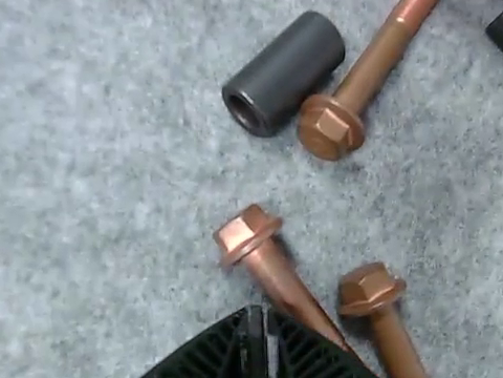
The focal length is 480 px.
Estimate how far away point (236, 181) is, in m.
0.13
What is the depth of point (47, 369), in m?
0.12
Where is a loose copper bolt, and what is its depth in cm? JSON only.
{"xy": [263, 257], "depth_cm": 12.1}
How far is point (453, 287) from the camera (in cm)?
14.1
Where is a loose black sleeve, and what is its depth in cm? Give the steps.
Pixel: (283, 70)
Edges: (236, 121), (337, 29)
Span in the image = √((337 − 236)² + (121 − 29)²) = 137 px
Physical span ≈ 3.7 cm
Depth = focal length × physical span / span in the image = 480 × 3.7 / 137 = 13.0 cm
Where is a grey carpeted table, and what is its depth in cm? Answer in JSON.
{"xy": [86, 206], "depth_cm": 12.1}
